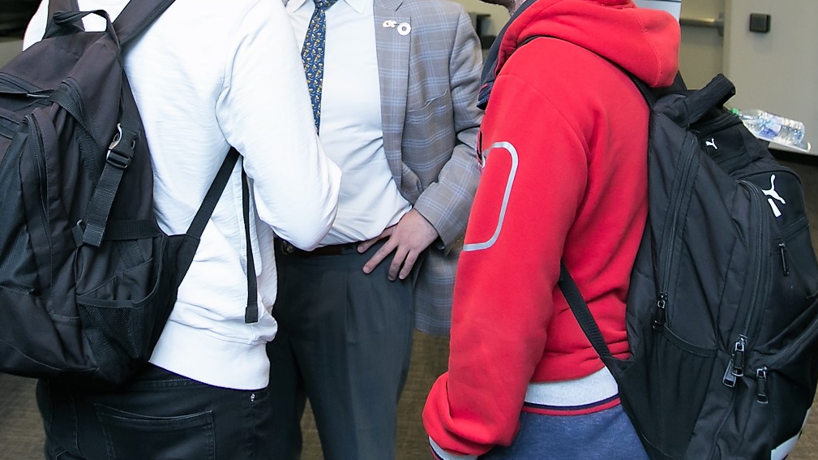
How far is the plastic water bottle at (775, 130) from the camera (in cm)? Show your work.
Opposite edges: (730, 109), (805, 132)
Actual size ≈ 13.0 cm
Apparent size = √((805 − 730)² + (132 − 109)²) = 78 px
Focal length ≈ 890 px
Depth = focal length × actual size ÷ apparent size = 890 × 13.0 ÷ 78 = 148.3 cm
